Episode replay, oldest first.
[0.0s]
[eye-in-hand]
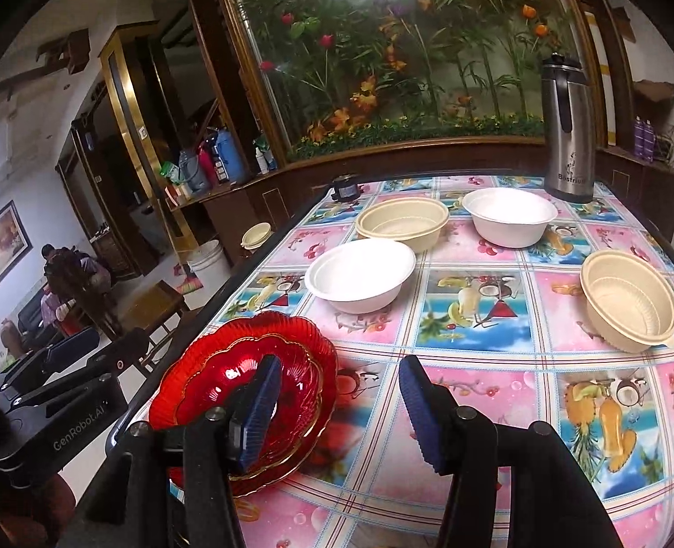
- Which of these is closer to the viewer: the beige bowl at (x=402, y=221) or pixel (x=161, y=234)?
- The beige bowl at (x=402, y=221)
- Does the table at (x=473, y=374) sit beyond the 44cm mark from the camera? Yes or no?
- No
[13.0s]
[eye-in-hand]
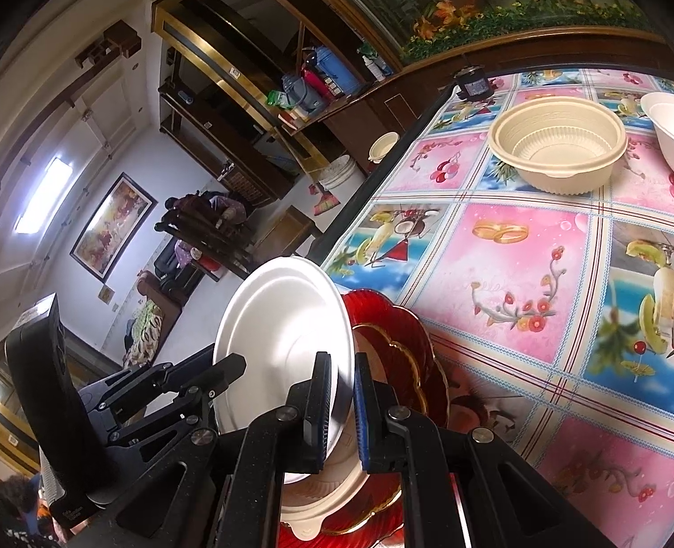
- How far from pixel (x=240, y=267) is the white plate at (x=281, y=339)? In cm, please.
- 113.1cm
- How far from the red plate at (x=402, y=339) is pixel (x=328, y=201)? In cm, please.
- 231.3cm
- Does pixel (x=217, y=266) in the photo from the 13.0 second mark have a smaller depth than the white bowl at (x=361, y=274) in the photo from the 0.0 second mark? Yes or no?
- No
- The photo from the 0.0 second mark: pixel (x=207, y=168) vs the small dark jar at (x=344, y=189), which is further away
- Pixel (x=207, y=168)
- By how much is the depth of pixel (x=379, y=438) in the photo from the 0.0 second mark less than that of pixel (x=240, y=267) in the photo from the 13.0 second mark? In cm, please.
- 104.4cm
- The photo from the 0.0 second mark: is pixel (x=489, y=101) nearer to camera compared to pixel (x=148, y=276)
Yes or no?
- Yes
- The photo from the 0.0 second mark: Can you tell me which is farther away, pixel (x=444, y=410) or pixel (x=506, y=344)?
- Pixel (x=506, y=344)
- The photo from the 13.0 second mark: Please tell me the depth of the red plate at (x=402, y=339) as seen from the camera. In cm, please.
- 16.6cm
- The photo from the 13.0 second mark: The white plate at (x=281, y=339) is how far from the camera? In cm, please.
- 18.6cm
